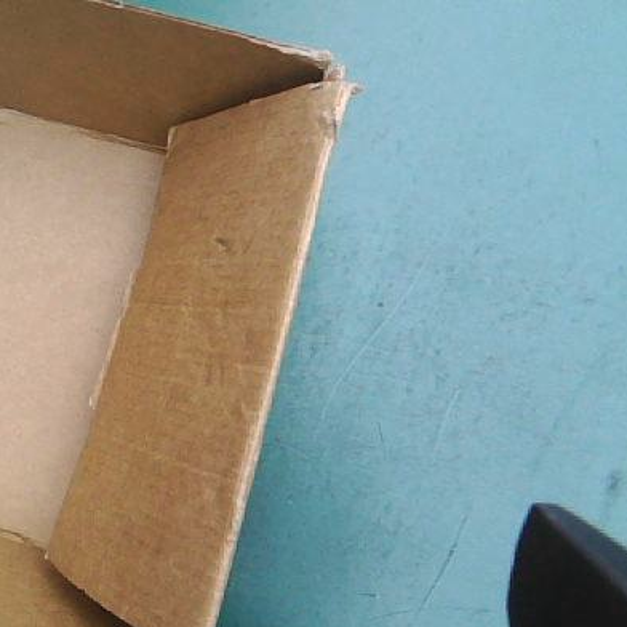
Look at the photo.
am I lined up on the box at (16, 299) to within 50 millimetres
(yes/no)
=> No.
How much more must the gripper move forward for its fingers to be level with the box at (16, 299) in mm? Number only.
=> 223
